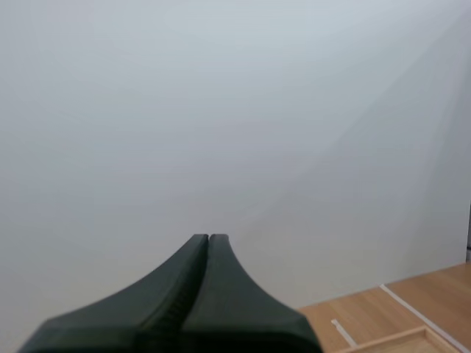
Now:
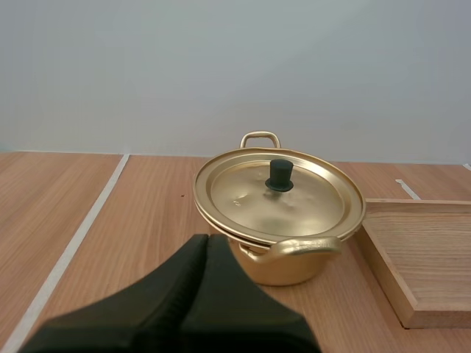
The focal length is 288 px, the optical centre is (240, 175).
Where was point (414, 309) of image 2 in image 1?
out of view
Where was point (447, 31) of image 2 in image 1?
[328, 209]
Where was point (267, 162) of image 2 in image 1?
out of view
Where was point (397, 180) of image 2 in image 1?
[332, 321]
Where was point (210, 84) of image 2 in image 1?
hidden
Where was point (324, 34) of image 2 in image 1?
[246, 231]
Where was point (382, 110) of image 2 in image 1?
[304, 267]
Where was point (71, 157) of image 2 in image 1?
out of view
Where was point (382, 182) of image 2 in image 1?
[321, 327]
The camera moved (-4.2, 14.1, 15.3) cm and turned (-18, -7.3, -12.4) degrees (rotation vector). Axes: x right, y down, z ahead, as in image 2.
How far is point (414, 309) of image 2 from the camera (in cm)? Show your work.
Match in image 1: out of view, so can't triangulate
Depth ≈ 23.2 cm
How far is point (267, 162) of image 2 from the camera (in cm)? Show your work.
Match in image 1: out of view, so can't triangulate
Depth ≈ 34.0 cm
